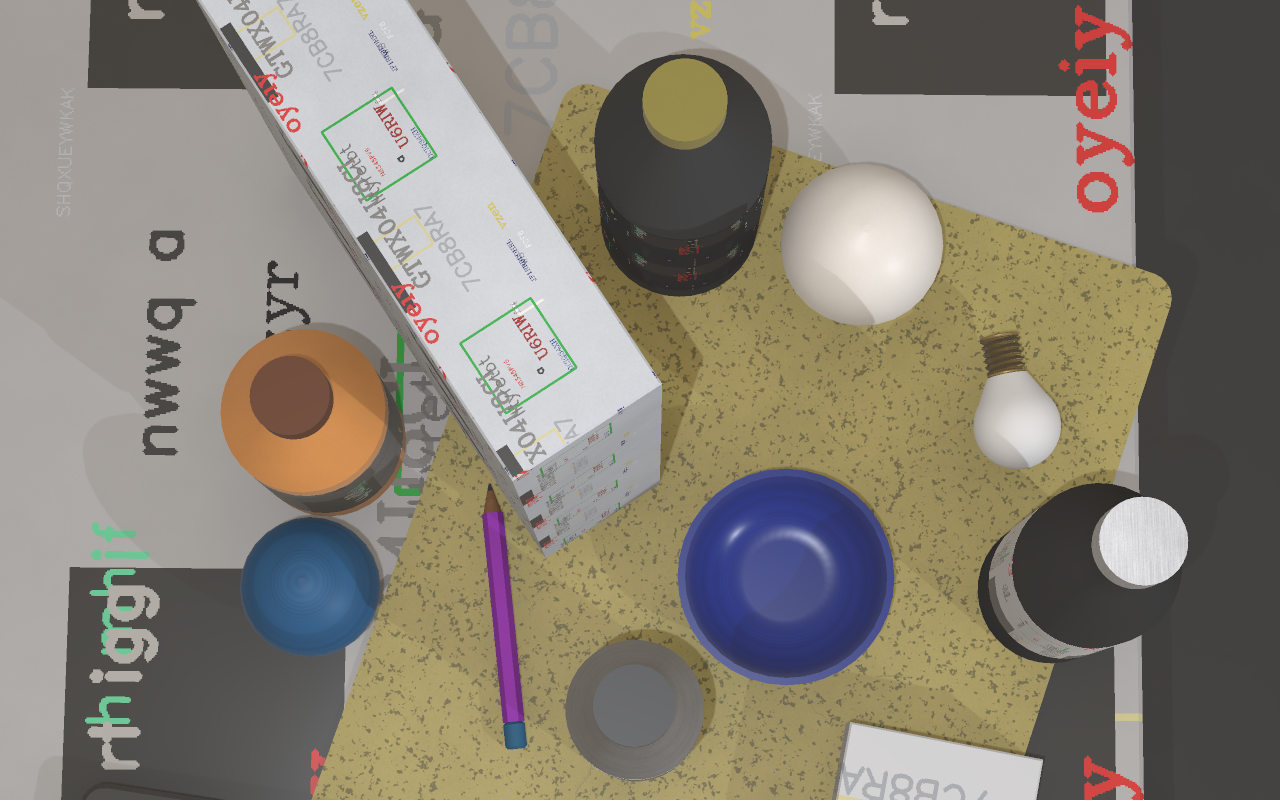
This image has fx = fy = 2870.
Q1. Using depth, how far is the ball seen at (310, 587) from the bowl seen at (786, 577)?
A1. 0.199 metres

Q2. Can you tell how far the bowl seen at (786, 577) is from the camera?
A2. 1.192 metres

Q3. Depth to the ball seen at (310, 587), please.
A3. 1.142 metres

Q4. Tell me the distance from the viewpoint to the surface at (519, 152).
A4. 1.224 metres

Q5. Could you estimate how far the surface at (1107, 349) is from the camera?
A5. 1.209 metres

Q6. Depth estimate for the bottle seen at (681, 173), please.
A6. 1.042 metres

